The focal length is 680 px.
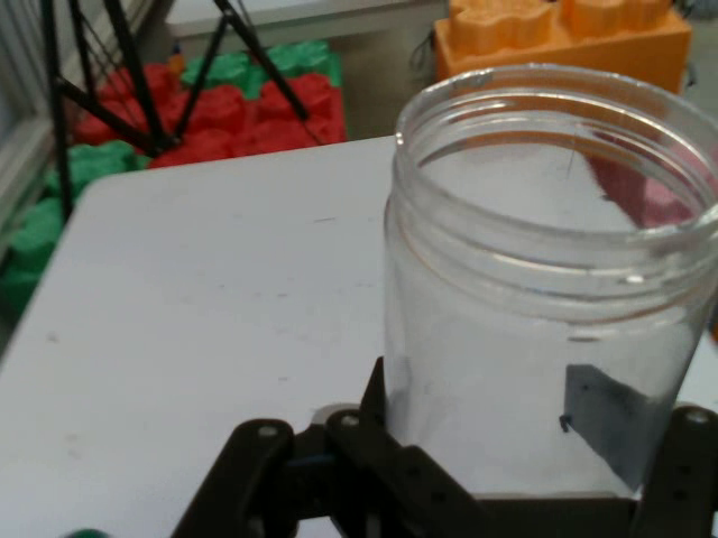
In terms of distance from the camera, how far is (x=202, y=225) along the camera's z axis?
0.748m

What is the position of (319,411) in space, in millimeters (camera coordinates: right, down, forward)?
(-30, 111, 527)

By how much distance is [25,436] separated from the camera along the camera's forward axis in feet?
1.781

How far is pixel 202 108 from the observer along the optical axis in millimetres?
1096

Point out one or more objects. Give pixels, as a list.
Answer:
- jar [540,302]

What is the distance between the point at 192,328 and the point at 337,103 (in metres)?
0.618

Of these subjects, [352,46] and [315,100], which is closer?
[315,100]

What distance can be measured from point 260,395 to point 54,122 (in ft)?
1.562

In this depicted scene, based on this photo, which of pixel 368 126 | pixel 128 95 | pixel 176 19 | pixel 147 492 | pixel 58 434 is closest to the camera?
pixel 147 492

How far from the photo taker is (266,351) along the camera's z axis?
0.585 meters

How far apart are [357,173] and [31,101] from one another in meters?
0.612

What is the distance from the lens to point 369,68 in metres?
2.278

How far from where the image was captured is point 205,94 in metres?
1.134

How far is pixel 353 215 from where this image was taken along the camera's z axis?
72.8 cm

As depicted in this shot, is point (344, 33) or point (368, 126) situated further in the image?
point (368, 126)

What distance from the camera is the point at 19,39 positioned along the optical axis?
3.378ft

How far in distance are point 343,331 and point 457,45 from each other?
1.560 ft

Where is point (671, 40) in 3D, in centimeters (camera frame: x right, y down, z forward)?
(38.2, -28.0, 83.6)
